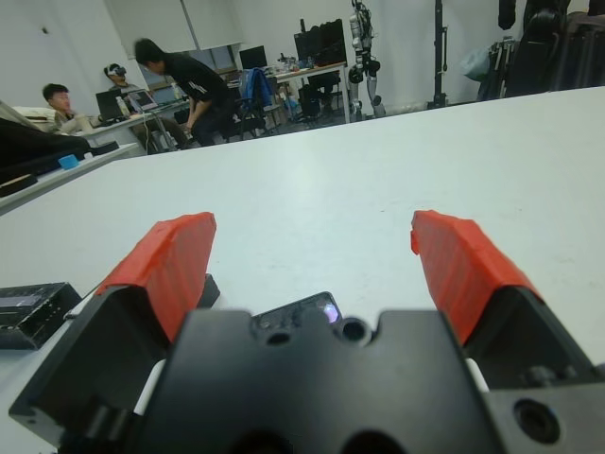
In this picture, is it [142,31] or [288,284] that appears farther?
[142,31]

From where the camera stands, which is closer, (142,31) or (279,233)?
(279,233)

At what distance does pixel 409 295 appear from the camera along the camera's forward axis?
6.85 inches

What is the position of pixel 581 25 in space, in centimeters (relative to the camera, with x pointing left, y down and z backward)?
(-116.8, -95.2, -114.8)

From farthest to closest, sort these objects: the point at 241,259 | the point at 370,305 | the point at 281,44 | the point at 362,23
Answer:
the point at 281,44, the point at 362,23, the point at 241,259, the point at 370,305

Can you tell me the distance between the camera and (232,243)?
0.907 ft

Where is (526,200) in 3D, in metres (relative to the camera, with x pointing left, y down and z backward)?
(-0.174, -0.037, -0.228)

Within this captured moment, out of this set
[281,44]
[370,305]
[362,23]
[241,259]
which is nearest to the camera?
[370,305]

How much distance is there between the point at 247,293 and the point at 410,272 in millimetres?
119

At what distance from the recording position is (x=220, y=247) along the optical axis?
0.277 m

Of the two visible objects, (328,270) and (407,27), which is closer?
(328,270)

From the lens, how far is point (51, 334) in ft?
0.740

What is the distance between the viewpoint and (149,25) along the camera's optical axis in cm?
275.1

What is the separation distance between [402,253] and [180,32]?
3.658m

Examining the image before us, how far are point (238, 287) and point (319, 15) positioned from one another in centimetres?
292.3

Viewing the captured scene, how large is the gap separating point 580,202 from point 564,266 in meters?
0.085

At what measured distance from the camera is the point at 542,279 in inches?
6.39

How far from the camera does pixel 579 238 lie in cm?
18.2

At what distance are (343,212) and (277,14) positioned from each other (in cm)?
300.2

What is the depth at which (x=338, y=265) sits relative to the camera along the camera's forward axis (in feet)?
0.698

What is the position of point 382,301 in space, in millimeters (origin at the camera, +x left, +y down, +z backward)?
(-44, 35, -175)

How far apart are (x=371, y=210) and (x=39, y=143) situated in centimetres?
100.5

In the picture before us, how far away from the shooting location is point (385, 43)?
2349mm
